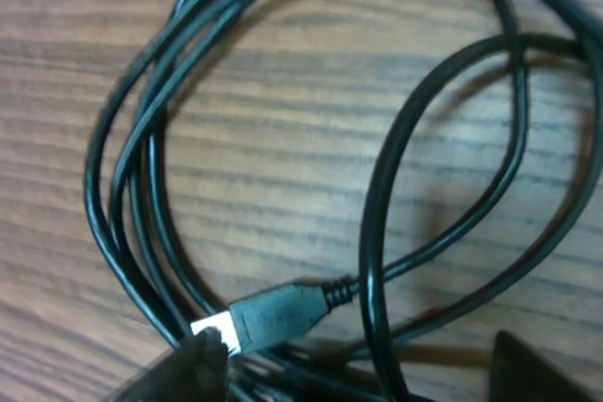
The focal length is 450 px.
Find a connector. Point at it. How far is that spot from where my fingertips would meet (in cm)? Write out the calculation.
Where the fingertips would meet: at (365, 352), depth ≈ 9.5 cm
Connector: at (270, 318), depth ≈ 13.5 cm
Ahead = object depth - fingertip depth = 13.5 - 9.5 = 4.0 cm
Right of the fingertips ≈ -2.9 cm
Down from the fingertips ≈ 0.5 cm
Total distance = √(ahead² + right² + down²) = √(4.0² + (-2.9)² + 0.5²) = 5.0 cm
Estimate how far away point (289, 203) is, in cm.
14.6
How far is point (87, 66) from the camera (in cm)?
16.4
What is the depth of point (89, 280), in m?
0.16
